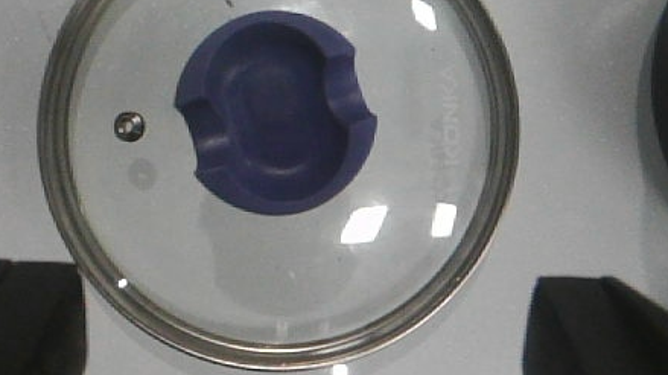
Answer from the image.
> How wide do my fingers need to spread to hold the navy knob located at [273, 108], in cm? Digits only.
5.3
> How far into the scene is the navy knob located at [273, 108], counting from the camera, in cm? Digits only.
23.3
